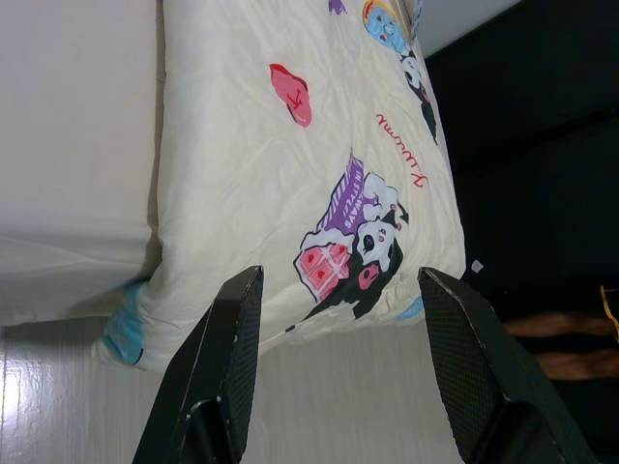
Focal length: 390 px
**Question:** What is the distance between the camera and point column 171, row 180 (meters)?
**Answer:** 0.294 m.

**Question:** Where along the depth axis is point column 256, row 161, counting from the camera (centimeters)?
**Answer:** Roughly 35.0 cm from the viewpoint.

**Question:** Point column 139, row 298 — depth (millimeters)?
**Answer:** The camera is 313 mm from point column 139, row 298.

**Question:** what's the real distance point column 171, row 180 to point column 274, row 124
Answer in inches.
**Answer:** roughly 5.1 in

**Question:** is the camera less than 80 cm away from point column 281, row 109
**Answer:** Yes

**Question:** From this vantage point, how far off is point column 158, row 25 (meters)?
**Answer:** It's about 0.345 m away.

